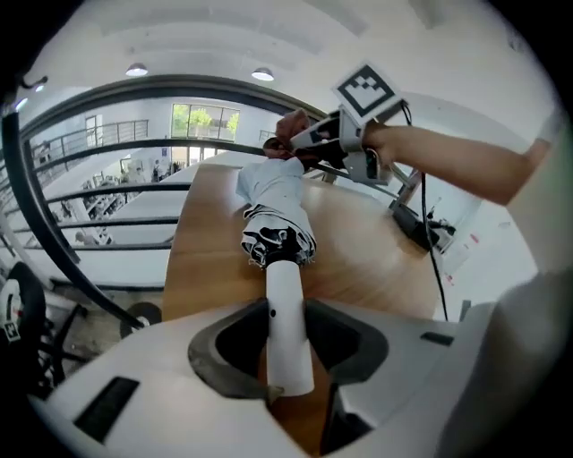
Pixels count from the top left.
(1) i need the depth for the surface at [390, 159]
Use centimetres. Tell me briefly.
Solution: From where the picture was taken, the surface at [390, 159] is about 15.8 centimeters away.
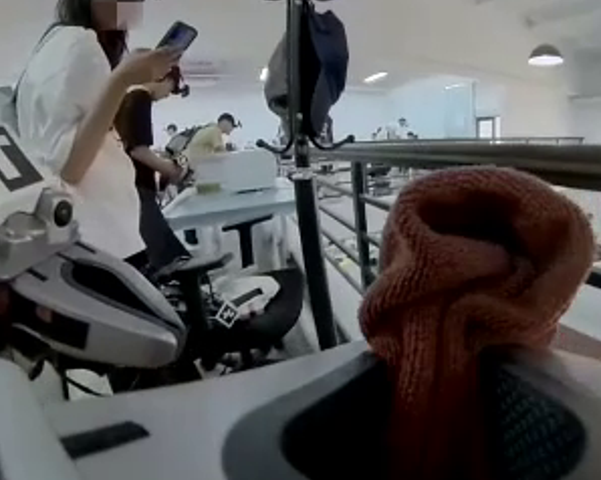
(2) i need the depth for the surface at [595, 11]
Use centimetres. Tell me briefly.
Solution: From where the picture was taken, the surface at [595, 11] is about 238.7 centimeters away.
